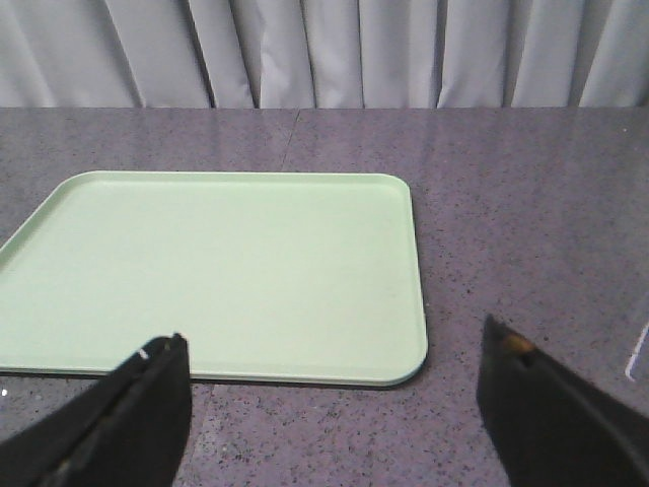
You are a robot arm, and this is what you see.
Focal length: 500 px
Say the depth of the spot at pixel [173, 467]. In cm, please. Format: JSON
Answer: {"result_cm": 10.6}
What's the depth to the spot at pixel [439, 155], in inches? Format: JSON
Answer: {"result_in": 23.5}
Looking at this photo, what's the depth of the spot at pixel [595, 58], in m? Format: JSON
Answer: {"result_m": 0.647}
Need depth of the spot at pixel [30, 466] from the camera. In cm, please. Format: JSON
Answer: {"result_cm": 6.6}
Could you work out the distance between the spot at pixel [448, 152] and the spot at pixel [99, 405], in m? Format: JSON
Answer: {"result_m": 0.568}
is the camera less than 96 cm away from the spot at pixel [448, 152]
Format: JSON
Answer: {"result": true}
